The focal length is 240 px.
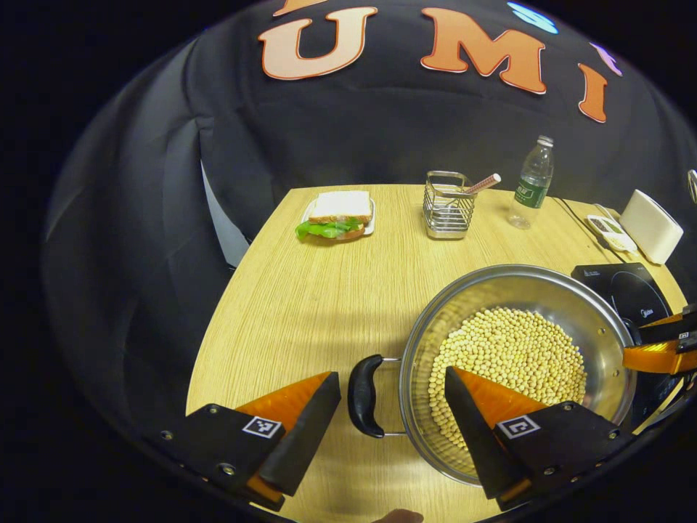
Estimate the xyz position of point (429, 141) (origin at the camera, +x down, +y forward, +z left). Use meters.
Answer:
(-0.316, 0.436, -0.173)

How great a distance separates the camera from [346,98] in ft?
1.26

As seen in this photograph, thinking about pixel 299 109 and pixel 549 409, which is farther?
pixel 299 109

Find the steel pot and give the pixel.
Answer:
(597, 319)

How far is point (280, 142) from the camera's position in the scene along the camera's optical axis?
1.557 feet

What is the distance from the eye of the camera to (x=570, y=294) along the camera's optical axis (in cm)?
15.8

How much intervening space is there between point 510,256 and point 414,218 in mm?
179

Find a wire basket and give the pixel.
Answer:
(446, 207)

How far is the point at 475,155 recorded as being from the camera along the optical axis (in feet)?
1.43

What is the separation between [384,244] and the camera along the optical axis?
0.33 meters

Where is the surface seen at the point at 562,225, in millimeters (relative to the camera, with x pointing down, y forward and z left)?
(-94, 334, -460)

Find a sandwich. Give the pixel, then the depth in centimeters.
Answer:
(337, 216), 32.4 centimeters

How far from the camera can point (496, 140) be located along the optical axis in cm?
39.4

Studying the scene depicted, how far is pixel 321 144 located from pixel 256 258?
1.119ft

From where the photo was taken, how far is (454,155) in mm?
448

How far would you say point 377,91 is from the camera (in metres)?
0.36

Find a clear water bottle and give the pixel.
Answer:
(534, 181)

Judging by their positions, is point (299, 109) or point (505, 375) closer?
point (505, 375)

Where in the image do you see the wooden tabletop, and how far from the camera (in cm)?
[300,305], 26.3 cm

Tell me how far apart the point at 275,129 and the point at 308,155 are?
116 millimetres

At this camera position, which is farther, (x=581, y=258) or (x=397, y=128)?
(x=397, y=128)

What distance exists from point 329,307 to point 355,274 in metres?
0.06
